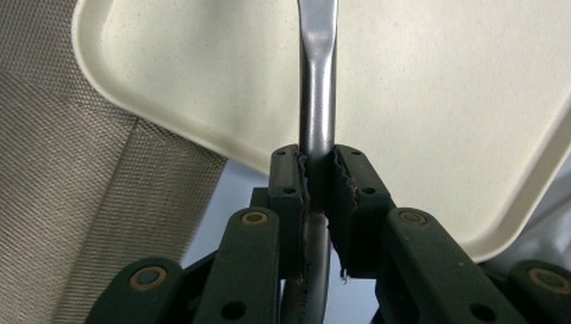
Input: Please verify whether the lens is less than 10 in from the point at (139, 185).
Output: yes
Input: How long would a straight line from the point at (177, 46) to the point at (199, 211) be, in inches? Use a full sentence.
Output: The vector from the point at (177, 46) to the point at (199, 211) has a length of 3.5 in.
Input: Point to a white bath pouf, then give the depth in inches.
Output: The camera can't see the white bath pouf from here.
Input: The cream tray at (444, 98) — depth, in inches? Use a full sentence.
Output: The distance between the camera and the cream tray at (444, 98) comes out to 7.0 in.
